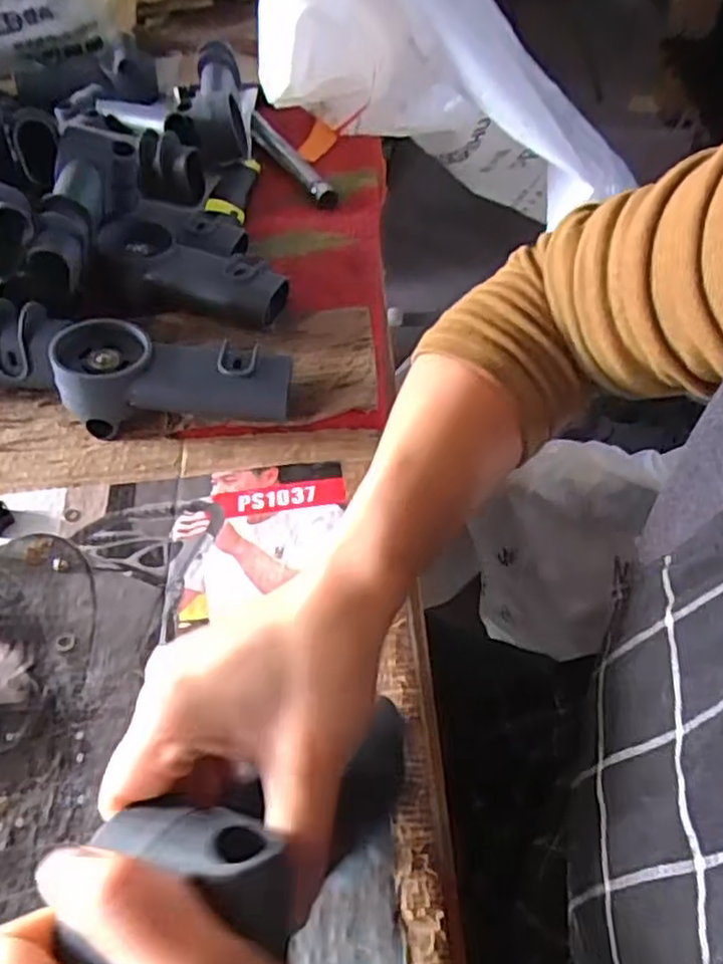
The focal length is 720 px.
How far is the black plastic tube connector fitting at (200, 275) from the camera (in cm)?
61.7
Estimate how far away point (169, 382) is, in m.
0.49
